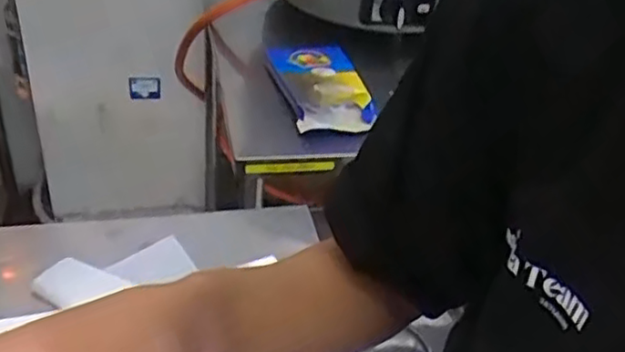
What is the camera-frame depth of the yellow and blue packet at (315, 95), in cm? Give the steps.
Edge pixels: (267, 48), (369, 129)
Actual size parallel to the image plane ~ 18.6 cm
Apparent size = sqrt((369 - 267)**2 + (129 - 48)**2) = 130 px
Focal length ~ 670 px
Depth = focal length * actual size / apparent size = 670 * 18.6 / 130 = 95.9 cm
